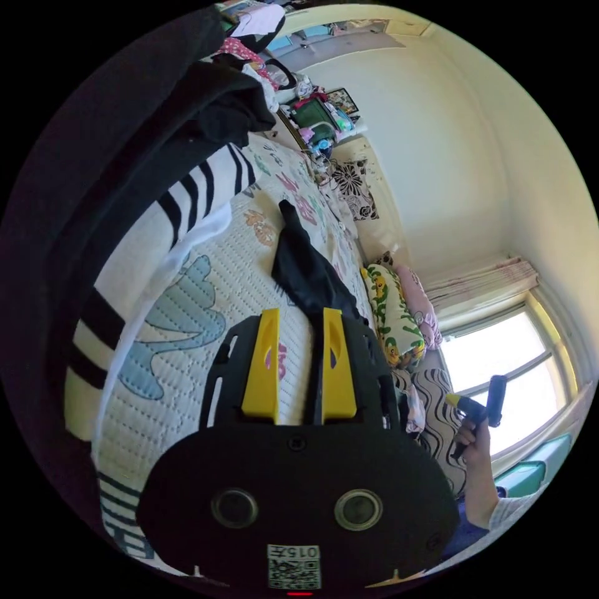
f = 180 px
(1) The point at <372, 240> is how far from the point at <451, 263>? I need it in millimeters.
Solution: 1145 millimeters
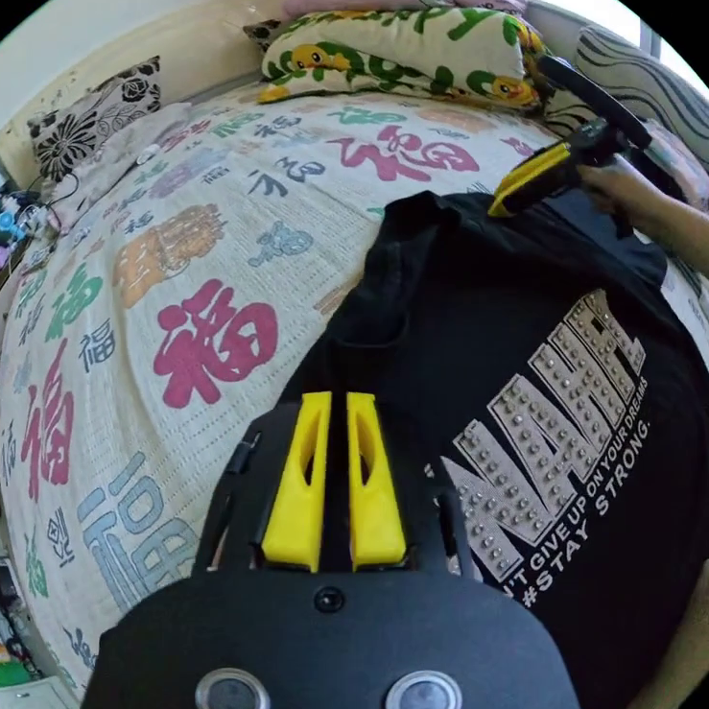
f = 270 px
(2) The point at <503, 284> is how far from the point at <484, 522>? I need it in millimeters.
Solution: 187 millimeters
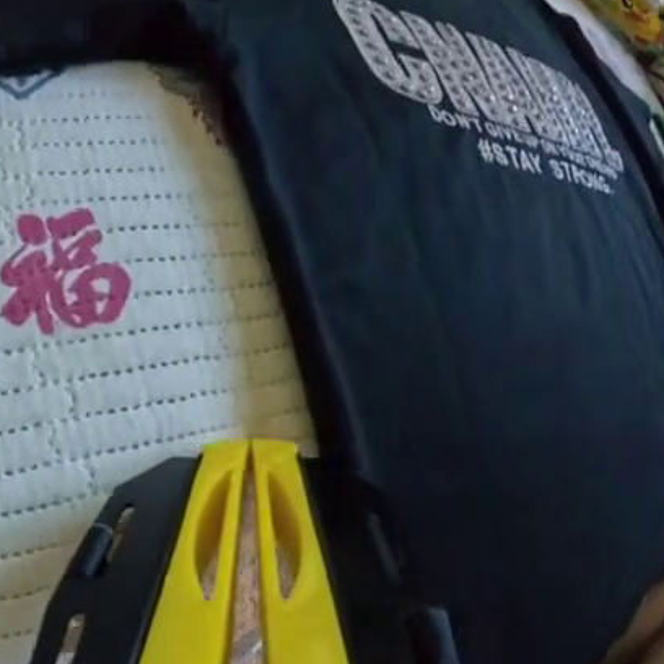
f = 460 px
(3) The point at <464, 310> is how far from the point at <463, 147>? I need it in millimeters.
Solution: 107 millimeters
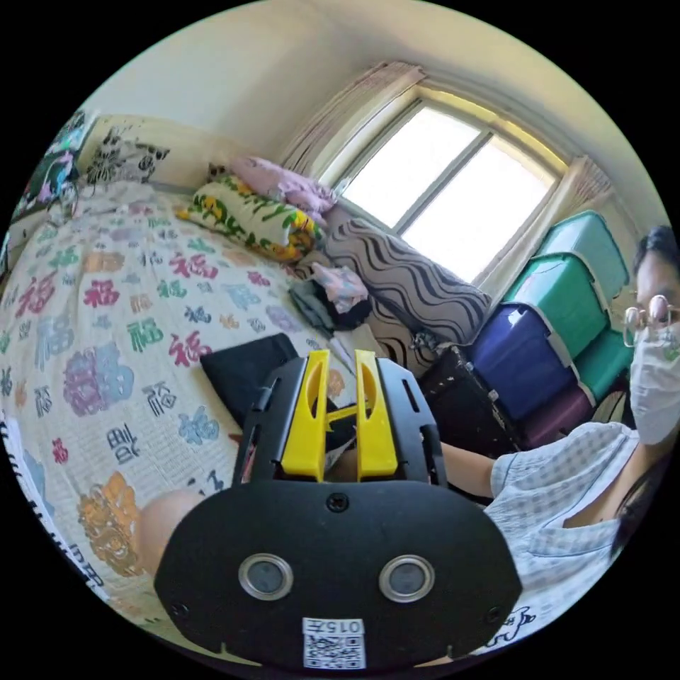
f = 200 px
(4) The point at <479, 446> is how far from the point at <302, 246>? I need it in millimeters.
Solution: 1408 millimeters
